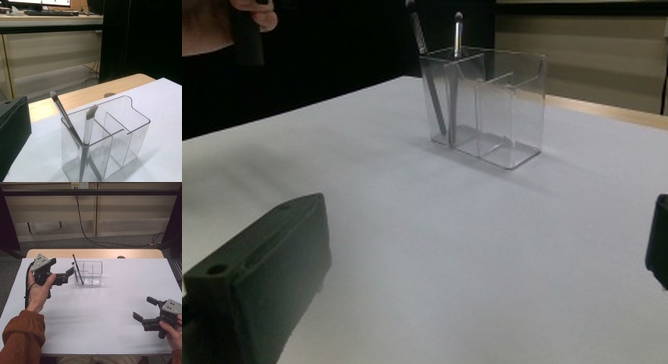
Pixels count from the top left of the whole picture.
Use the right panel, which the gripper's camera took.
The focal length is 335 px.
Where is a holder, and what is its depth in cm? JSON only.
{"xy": [486, 108], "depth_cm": 31.4}
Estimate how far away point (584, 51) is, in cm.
143.5
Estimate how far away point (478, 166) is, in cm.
34.4
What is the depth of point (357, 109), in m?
0.54
